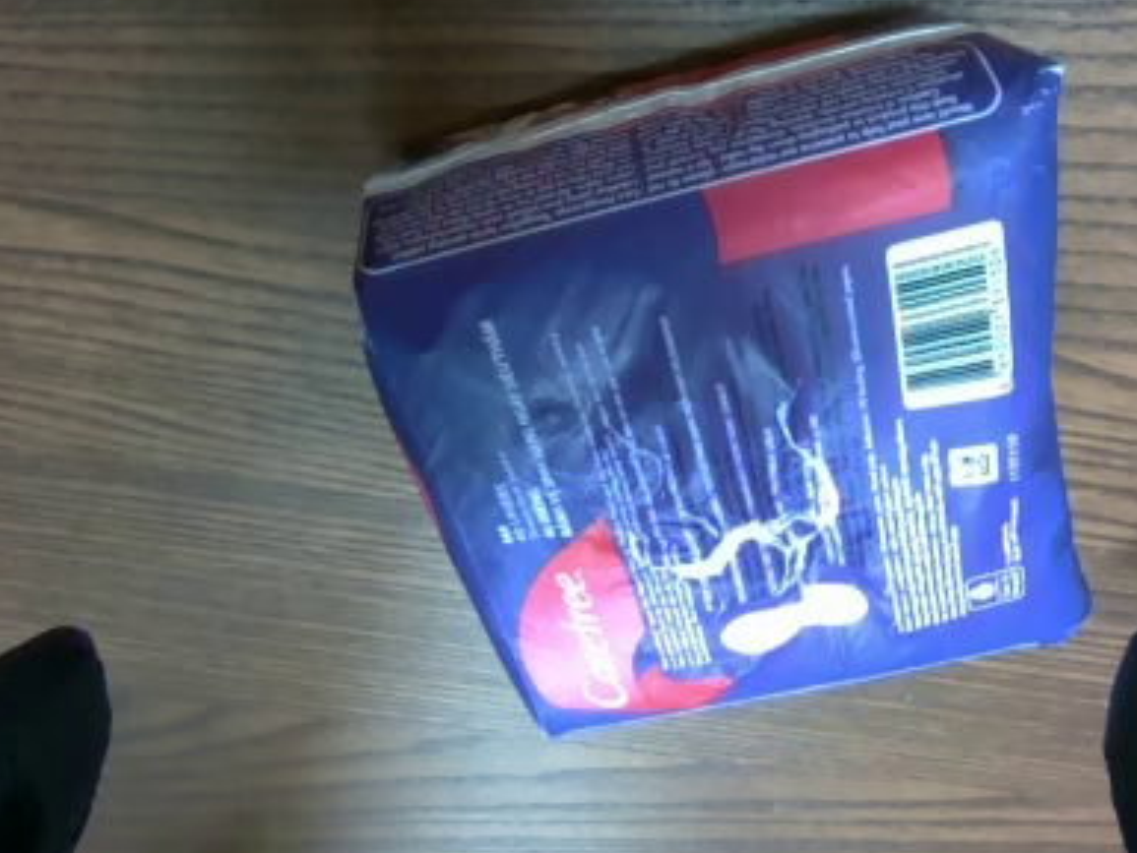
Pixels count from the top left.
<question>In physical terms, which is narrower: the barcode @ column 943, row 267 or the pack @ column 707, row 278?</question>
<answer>barcode</answer>
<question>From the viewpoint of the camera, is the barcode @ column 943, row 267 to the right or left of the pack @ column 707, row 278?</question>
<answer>right</answer>
